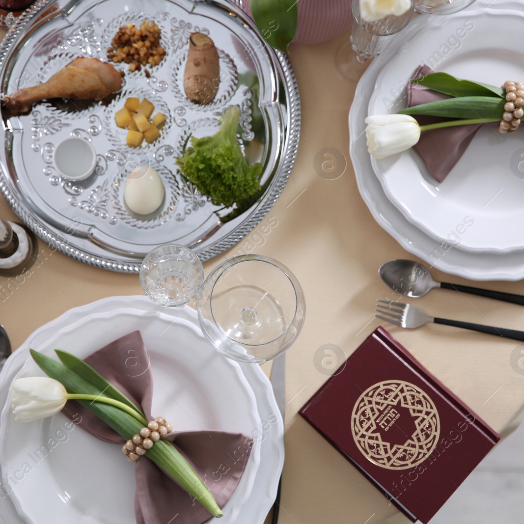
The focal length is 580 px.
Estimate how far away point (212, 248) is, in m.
0.622
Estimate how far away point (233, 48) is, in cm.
66.7
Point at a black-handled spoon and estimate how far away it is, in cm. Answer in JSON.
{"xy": [424, 282], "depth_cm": 61.7}
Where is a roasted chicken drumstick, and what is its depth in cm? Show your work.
Location: (68, 85)
Edge pixels: (2, 103), (119, 72)
Span in pixels = sqrt((119 - 2)^2 + (103 - 72)^2) = 121 px
Real span ≈ 13.3 cm
Distance from the camera = focal length * real span / span in pixels = 580 * 13.3 / 121 = 63.8 cm
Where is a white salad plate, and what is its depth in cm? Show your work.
Location: (493, 155)
Edge pixels: (486, 12), (503, 252)
Span in pixels = sqrt((503 - 486)^2 + (252 - 12)^2) = 241 px
Real span ≈ 25.6 cm
Distance from the camera = focal length * real span / span in pixels = 580 * 25.6 / 241 = 61.6 cm
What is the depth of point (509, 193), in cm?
62.4
